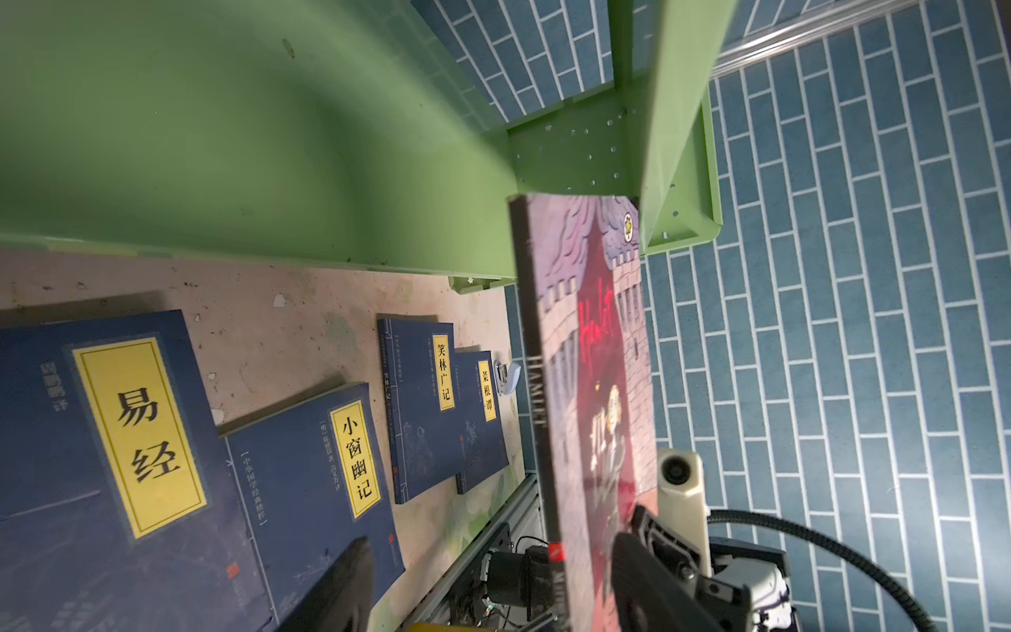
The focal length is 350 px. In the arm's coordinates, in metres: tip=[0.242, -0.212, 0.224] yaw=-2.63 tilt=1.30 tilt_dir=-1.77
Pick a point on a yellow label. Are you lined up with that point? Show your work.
Yellow label: pixel (135, 409)
Where the gripper would land if lowered straight down: (96, 527)
Gap right in the picture ≈ 0.000 m
Gap up in the picture ≈ 0.051 m
Picture right, in the arm's axes = (cos(yaw), sin(yaw)) = (cos(-2.63), sin(-2.63)) = (-0.872, -0.490)
Picture up, in the arm's axes = (-sin(yaw), cos(yaw)) = (0.490, -0.872)
Move = gap right · picture right + gap up · picture up = 0.000 · (-0.872, -0.490) + 0.051 · (0.490, -0.872) = (0.025, -0.044) m
Goal = tip + move = (0.242, -0.212) + (0.025, -0.044) = (0.267, -0.256) m
Length of the move = √(0.025² + (-0.044)²) = 0.051 m
Lined up (within 0.02 m)? 0.051 ≥ 0.02, so no
